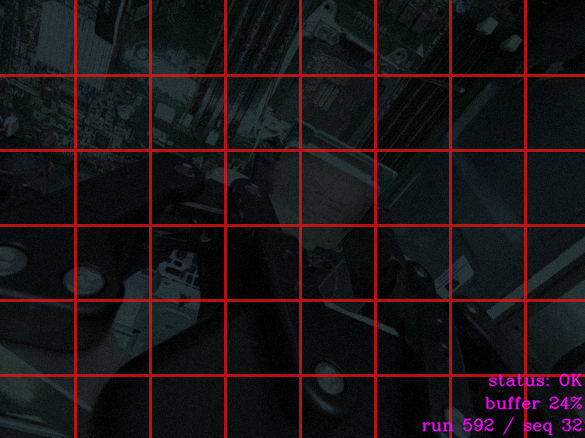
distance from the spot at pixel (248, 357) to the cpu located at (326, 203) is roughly 3.6 inches
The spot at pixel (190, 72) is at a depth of 10.0 inches.
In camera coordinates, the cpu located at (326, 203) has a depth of 5.9 inches.
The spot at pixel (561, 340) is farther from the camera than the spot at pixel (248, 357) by 10.0 inches.
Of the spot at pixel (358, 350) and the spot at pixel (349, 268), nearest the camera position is the spot at pixel (358, 350).
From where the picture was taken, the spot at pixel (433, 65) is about 9.7 inches away.
